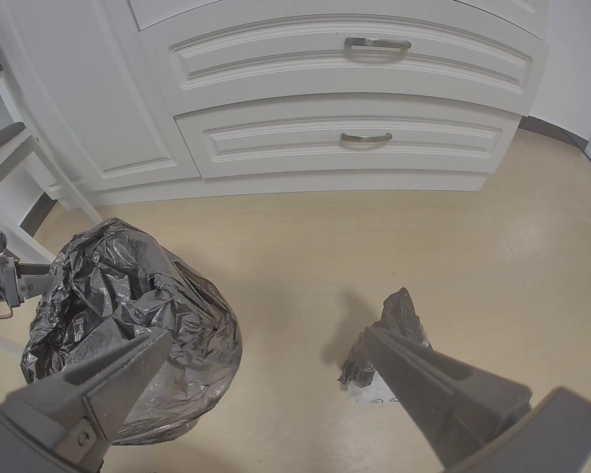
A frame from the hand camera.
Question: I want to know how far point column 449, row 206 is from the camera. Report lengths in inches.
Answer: 20.2

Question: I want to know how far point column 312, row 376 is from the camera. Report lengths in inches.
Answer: 12.6

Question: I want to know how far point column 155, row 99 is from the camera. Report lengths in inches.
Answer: 12.7

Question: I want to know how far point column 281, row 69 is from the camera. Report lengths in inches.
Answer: 11.8

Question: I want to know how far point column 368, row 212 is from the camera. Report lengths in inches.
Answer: 20.3

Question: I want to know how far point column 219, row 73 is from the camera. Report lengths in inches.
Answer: 11.7

